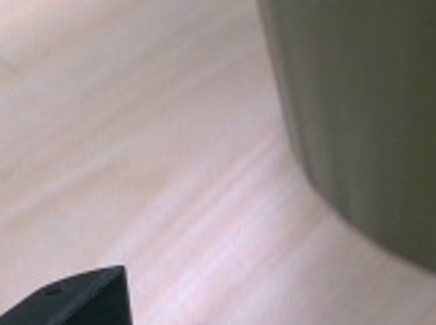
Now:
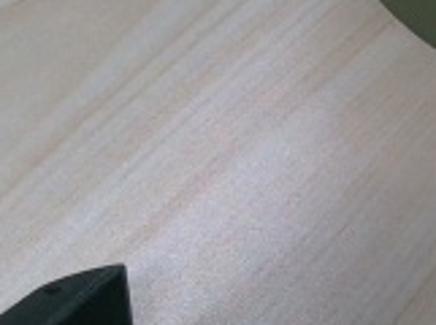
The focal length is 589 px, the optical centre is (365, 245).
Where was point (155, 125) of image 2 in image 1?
[151, 301]
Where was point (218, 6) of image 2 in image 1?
[198, 202]
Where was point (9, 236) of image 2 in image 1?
out of view
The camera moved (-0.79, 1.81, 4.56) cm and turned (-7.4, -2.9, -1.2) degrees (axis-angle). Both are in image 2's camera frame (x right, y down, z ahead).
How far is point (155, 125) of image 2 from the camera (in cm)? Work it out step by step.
Same point in image 1: (151, 301)
Lens distortion: small
Without the rotation = (151, 301) rotated by (7.4, 2.9, 1.2) degrees = (185, 220)
Parallax in y = 220 - 125 = 95 px
Pixels from centre = 220 - 245 = -25 px
Depth = (focal length * move down - pixels from centre * move ahead) / parallax = (589 * 1.81 - (-25) * 4.56) / 95 = (1066.09 - (-114)) / 95 = 1180.09 / 95 = 12.4 cm
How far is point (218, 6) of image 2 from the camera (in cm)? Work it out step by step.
Same point in image 1: (198, 202)
Lens distortion: small
Without the rotation = (198, 202) rotated by (7.4, 2.9, 1.2) degrees = (229, 122)
Parallax in y = 122 - 6 = 116 px
Pixels from centre = 122 - 245 = -123 px
Depth = (focal length * move down - pixels from centre * move ahead) / parallax = (589 * 1.81 - (-123) * 4.56) / 116 = (1066.09 - (-560.88)) / 116 = 1626.97 / 116 = 14.0 cm
